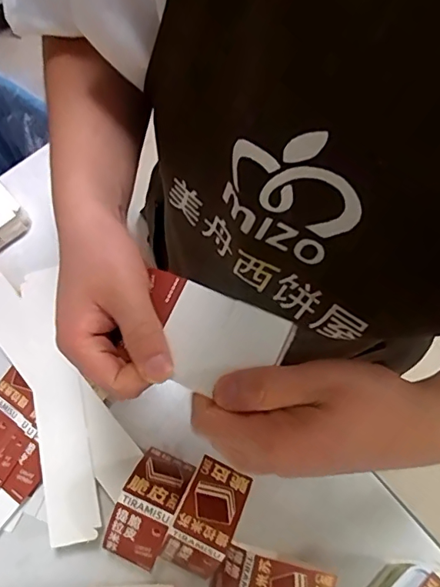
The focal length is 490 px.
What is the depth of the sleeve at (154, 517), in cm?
53.2
